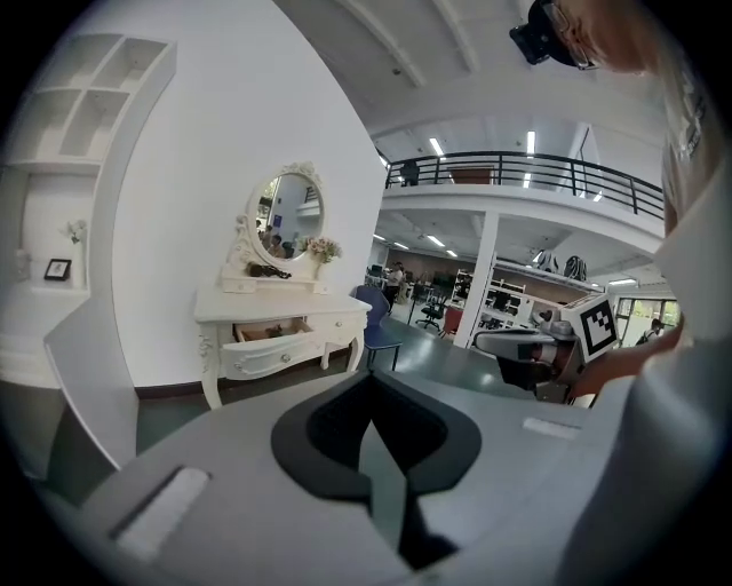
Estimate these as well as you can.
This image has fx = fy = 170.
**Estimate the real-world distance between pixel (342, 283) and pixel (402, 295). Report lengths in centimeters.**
They're about 344.8 cm apart.

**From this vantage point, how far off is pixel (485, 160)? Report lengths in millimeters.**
2419 mm from the camera.

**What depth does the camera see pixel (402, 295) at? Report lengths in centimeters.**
Estimated at 472.5 cm.

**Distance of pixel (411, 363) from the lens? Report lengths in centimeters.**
About 185.9 cm from the camera.

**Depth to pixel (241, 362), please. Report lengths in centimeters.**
Maybe 44.1 cm.

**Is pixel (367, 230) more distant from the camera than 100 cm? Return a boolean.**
true

